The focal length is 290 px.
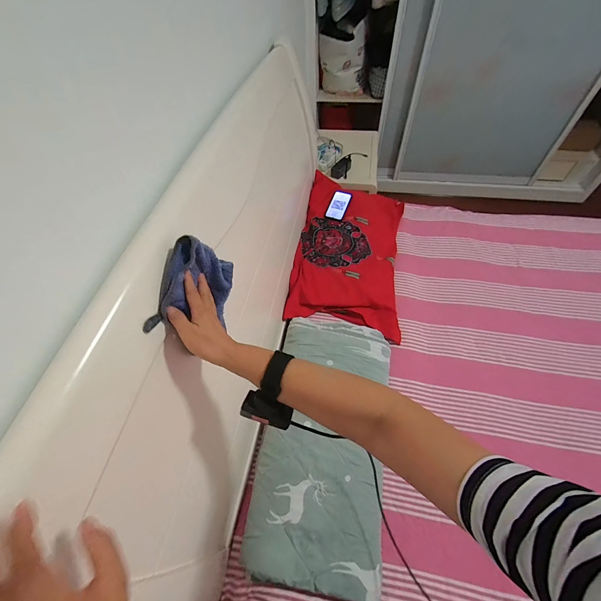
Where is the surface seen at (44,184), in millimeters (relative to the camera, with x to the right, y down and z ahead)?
(-355, -161, 398)

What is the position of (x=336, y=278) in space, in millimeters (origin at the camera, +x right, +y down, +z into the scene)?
(125, -76, 997)

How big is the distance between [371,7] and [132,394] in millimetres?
2292

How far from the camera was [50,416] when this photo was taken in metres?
0.292

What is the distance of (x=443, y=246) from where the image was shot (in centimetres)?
128.1

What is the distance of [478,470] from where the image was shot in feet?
0.760

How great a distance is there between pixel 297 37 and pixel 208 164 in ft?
4.978

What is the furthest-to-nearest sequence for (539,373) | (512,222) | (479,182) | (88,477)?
(479,182) > (512,222) > (539,373) > (88,477)

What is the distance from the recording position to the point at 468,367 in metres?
0.952

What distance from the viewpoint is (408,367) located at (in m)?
0.991

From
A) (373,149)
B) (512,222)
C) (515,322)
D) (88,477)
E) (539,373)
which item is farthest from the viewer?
(373,149)

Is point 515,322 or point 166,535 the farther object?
point 515,322

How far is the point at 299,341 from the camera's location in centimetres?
84.7

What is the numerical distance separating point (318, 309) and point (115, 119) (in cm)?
70.6

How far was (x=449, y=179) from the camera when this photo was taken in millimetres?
2451

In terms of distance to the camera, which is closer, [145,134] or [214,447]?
[145,134]

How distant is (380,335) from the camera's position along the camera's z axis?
0.919 meters

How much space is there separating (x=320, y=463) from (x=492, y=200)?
2.194 meters

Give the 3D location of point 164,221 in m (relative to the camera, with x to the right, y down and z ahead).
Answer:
(-0.220, -0.127, 0.464)

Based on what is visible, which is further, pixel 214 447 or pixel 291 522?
pixel 291 522

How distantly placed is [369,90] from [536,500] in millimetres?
2381

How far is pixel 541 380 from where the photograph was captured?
913 millimetres

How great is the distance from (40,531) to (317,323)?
733 millimetres
